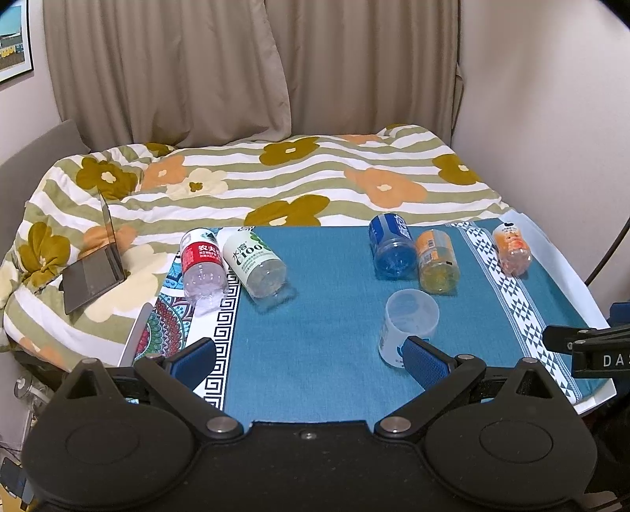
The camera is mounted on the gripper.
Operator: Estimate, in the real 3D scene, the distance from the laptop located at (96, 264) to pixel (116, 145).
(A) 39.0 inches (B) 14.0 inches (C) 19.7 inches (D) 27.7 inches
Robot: A
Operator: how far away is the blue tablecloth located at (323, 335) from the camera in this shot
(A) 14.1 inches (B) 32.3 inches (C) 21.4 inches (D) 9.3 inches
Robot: A
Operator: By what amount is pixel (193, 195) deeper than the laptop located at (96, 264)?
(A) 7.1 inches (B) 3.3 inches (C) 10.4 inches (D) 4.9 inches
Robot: C
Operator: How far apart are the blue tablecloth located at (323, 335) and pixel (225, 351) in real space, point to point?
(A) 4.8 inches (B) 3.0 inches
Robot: A
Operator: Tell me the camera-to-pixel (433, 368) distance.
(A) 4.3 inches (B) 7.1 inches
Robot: A
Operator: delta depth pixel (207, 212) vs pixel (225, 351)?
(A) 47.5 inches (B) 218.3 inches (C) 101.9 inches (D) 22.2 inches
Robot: D
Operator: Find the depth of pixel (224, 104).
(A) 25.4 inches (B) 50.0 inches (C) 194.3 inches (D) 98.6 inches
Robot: B
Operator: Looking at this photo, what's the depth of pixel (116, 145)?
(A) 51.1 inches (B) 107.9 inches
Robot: A
